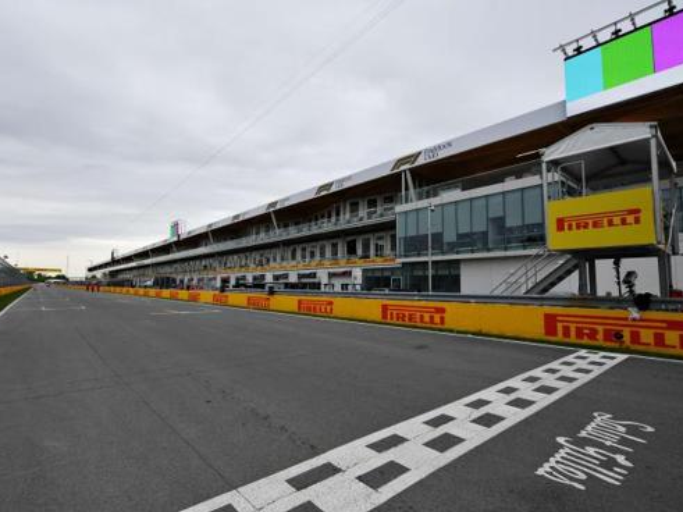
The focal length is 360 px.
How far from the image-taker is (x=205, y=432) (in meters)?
3.46

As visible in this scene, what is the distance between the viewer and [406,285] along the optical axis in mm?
29000

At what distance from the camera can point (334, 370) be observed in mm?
6049

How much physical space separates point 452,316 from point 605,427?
25.8 feet

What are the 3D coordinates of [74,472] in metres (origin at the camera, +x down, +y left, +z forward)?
(1.64, 2.03, 2.65)

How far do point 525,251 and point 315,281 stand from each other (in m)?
21.8

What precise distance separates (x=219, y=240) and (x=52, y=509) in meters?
71.2

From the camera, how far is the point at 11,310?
709 inches

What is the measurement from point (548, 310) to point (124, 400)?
960 cm

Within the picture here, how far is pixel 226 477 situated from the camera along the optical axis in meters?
2.62

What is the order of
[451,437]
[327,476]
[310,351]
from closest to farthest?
1. [327,476]
2. [451,437]
3. [310,351]

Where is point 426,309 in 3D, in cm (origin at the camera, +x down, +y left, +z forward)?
(182, -284, 1250)

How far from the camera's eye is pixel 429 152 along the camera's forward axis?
29.0m

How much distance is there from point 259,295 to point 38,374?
16.7 meters

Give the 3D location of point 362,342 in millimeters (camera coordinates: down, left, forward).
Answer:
(2162, -496, 9067)

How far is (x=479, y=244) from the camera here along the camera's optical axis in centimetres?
2419

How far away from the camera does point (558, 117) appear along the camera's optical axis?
2166 centimetres

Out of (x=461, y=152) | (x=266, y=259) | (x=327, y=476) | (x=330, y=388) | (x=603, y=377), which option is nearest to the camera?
(x=327, y=476)

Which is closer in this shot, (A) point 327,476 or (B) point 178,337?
(A) point 327,476

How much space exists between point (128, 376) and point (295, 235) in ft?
126

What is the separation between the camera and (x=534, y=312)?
32.5 feet

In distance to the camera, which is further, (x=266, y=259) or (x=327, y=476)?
(x=266, y=259)

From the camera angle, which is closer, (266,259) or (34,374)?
(34,374)
